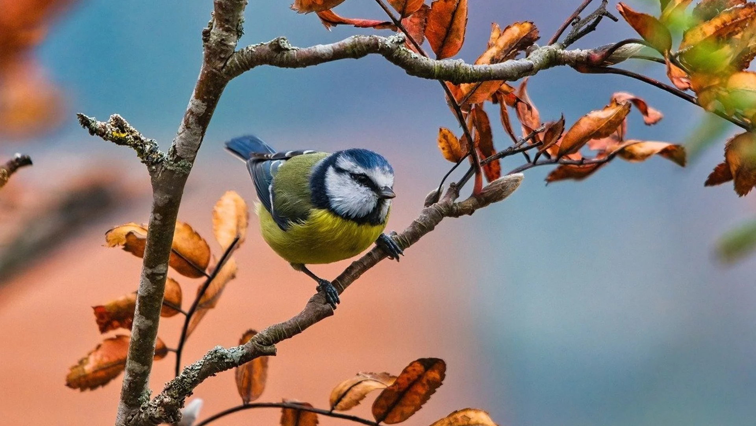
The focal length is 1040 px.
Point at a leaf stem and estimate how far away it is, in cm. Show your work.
Pixel: (199, 297)
Opposite edges: (175, 374), (237, 235)
Size in the image = sqrt((237 - 175)^2 + (374 - 235)^2) = 152 px
Real size ≈ 6.1 cm
Distance from the camera = focal length * real size / size in the image = 1040 * 6.1 / 152 = 41.7 cm
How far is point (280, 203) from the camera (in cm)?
62.2
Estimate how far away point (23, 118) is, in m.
0.478
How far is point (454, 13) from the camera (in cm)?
39.1
